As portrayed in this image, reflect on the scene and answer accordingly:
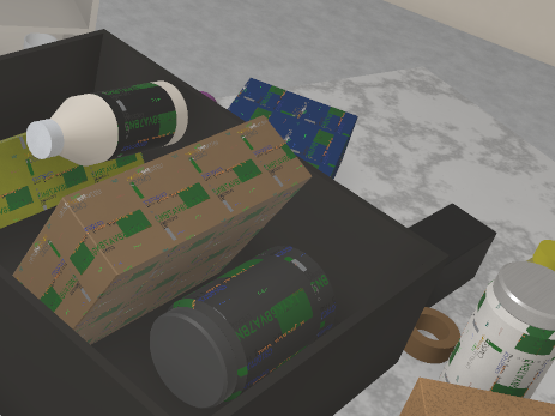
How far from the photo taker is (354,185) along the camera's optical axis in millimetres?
1009

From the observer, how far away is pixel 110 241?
585mm

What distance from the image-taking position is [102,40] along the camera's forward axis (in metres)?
0.886

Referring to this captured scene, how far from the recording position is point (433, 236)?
860 millimetres

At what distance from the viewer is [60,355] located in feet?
1.858

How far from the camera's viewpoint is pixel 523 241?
1.005 m

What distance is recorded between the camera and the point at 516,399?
27.93 inches

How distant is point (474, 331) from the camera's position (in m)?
0.732

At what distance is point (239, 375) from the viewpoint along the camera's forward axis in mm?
662

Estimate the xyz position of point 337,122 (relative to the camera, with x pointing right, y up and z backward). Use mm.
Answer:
(63, 90, -985)
